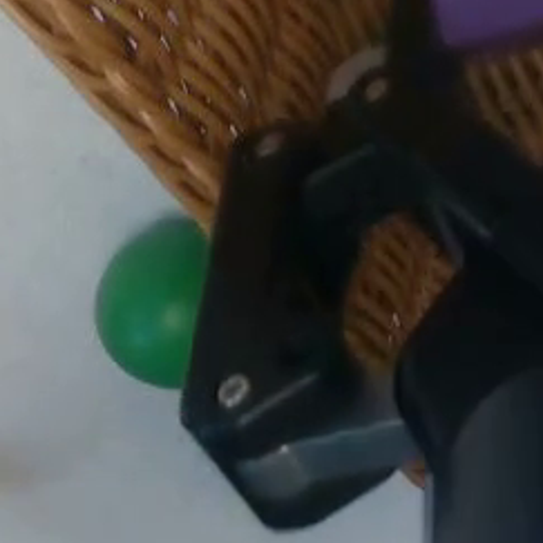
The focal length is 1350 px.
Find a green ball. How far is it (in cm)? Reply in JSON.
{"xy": [153, 284], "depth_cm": 34.7}
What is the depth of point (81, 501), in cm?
45.8
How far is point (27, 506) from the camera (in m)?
0.458
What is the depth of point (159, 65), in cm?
26.4
